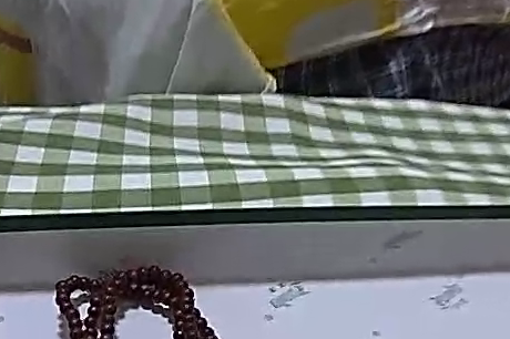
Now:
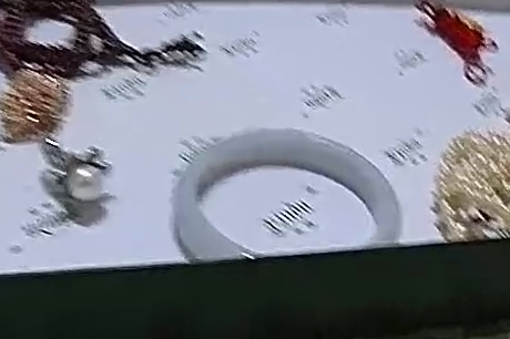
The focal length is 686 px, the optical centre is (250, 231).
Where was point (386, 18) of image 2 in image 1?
[502, 292]
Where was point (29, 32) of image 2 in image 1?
[120, 329]
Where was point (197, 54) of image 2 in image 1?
out of view
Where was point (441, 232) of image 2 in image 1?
out of view
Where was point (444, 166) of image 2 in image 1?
out of view
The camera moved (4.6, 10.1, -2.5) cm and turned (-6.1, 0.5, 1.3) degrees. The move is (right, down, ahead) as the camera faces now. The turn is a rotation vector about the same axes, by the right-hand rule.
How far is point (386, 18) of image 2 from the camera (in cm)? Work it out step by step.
In image 1: (502, 292)
Lens distortion: too large to triangulate
Depth by eye ≈ 32.7 cm
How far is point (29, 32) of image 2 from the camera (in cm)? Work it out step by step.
In image 1: (120, 329)
Lens distortion: too large to triangulate
Depth by eye ≈ 28.7 cm
